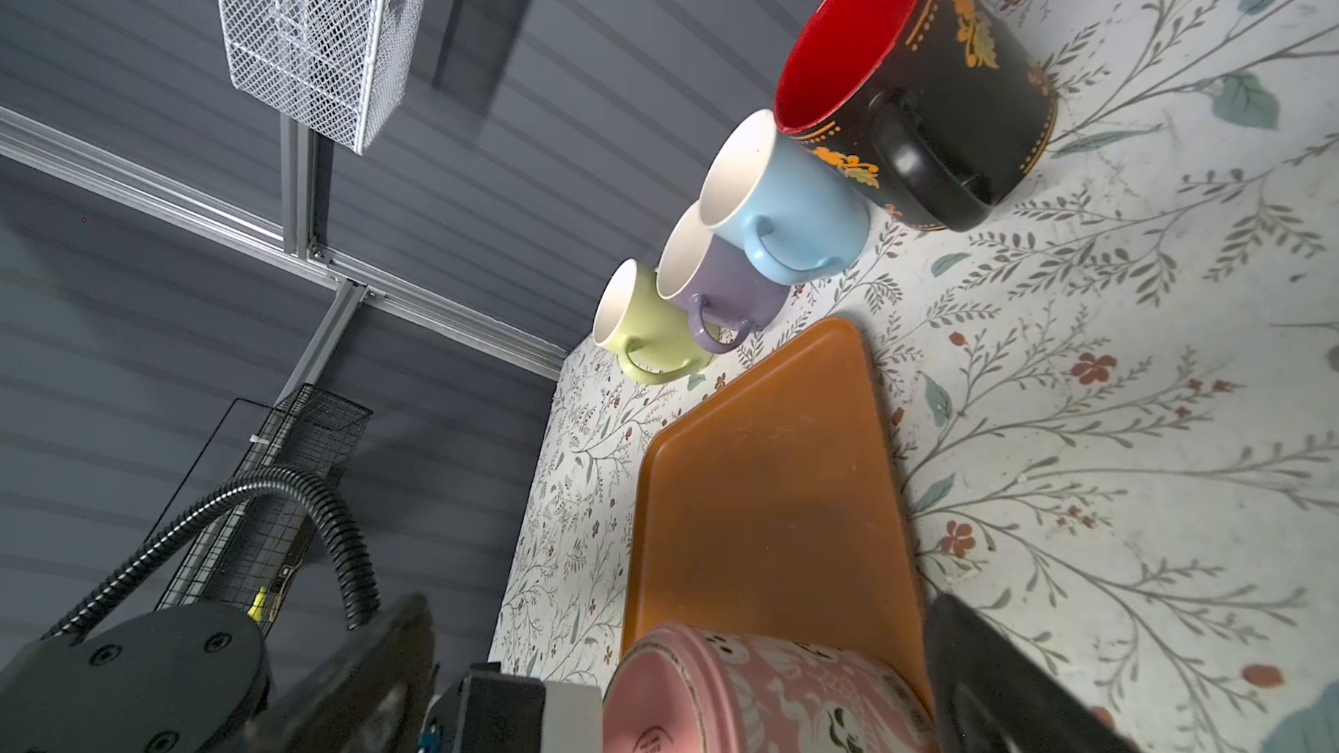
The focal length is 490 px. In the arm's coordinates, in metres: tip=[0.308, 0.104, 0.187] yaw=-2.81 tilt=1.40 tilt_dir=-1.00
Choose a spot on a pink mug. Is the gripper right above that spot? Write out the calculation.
Pink mug: at (727, 710)
Going straight down, the gripper lands at: (1099, 730)
Gap right in the picture ≈ -0.064 m
Gap up in the picture ≈ 0.004 m
Picture right, in the arm's axes = (cos(yaw), sin(yaw)) = (cos(-2.81), sin(-2.81)) = (-0.946, -0.326)
Picture up, in the arm's axes = (-sin(yaw), cos(yaw)) = (0.326, -0.946)
Move = gap right × picture right + gap up × picture up = -0.064 × (-0.946, -0.326) + 0.004 × (0.326, -0.946) = (0.062, 0.017) m
New position = tip + move = (0.308, 0.104) + (0.062, 0.017) = (0.370, 0.121) m
Length of the move = √(0.062² + 0.017²) = 0.064 m
Lined up (within 0.02 m)? 0.064 ≥ 0.02, so no
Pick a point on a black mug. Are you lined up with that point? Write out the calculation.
Black mug: at (917, 99)
Going straight down, the gripper lands at: (1099, 730)
Gap right in the picture ≈ 0.082 m (measured in the arm's xy plane; from this camera angle, the point appears left of the landing spot)
Gap up in the picture ≈ 0.205 m
Picture right, in the arm's axes = (cos(yaw), sin(yaw)) = (cos(-2.81), sin(-2.81)) = (-0.946, -0.326)
Picture up, in the arm's axes = (-sin(yaw), cos(yaw)) = (0.326, -0.946)
Move = gap right × picture right + gap up × picture up = 0.082 × (-0.946, -0.326) + 0.205 × (0.326, -0.946) = (-0.011, -0.221) m
New position = tip + move = (0.308, 0.104) + (-0.011, -0.221) = (0.297, -0.117) m
Length of the move = √((-0.011)² + (-0.221)²) = 0.221 m
Lined up (within 0.02 m)? 0.221 ≥ 0.02, so no
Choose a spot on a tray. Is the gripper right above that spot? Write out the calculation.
Tray: at (771, 536)
Going straight down, the gripper lands at: (1099, 730)
Gap right in the picture ≈ -0.133 m
Gap up in the picture ≈ 0.115 m
Picture right, in the arm's axes = (cos(yaw), sin(yaw)) = (cos(-2.81), sin(-2.81)) = (-0.946, -0.326)
Picture up, in the arm's axes = (-sin(yaw), cos(yaw)) = (0.326, -0.946)
Move = gap right × picture right + gap up × picture up = -0.133 × (-0.946, -0.326) + 0.115 × (0.326, -0.946) = (0.163, -0.065) m
New position = tip + move = (0.308, 0.104) + (0.163, -0.065) = (0.471, 0.039) m
Length of the move = √(0.163² + (-0.065)²) = 0.175 m
Lined up (within 0.02 m)? 0.175 ≥ 0.02, so no
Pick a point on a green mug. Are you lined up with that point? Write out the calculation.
Green mug: at (639, 325)
Going straight down, the gripper lands at: (1099, 730)
Gap right in the picture ≈ -0.170 m
Gap up in the picture ≈ 0.285 m
Picture right, in the arm's axes = (cos(yaw), sin(yaw)) = (cos(-2.81), sin(-2.81)) = (-0.946, -0.326)
Picture up, in the arm's axes = (-sin(yaw), cos(yaw)) = (0.326, -0.946)
Move = gap right × picture right + gap up × picture up = -0.170 × (-0.946, -0.326) + 0.285 × (0.326, -0.946) = (0.254, -0.214) m
New position = tip + move = (0.308, 0.104) + (0.254, -0.214) = (0.562, -0.110) m
Length of the move = √(0.254² + (-0.214)²) = 0.332 m
Lined up (within 0.02 m)? 0.332 ≥ 0.02, so no
